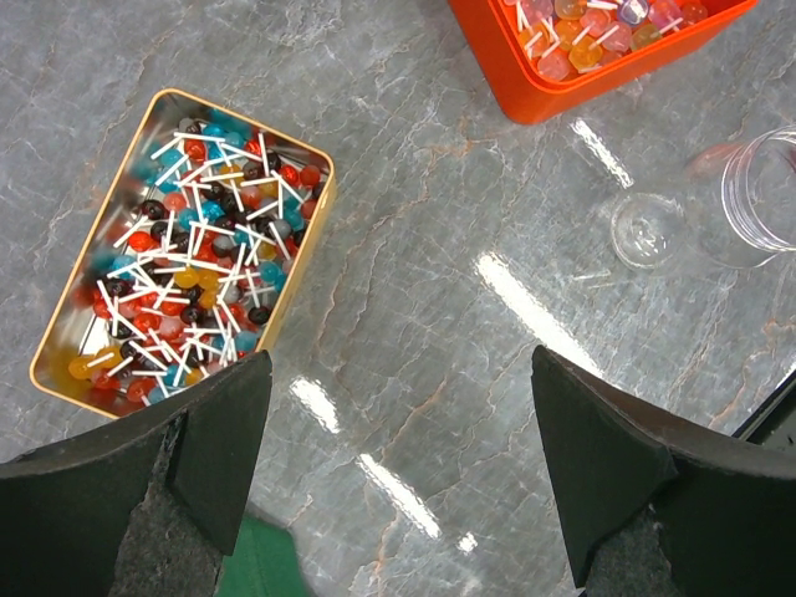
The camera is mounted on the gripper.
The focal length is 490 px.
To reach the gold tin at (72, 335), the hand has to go left.
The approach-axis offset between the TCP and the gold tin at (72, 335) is 96mm.
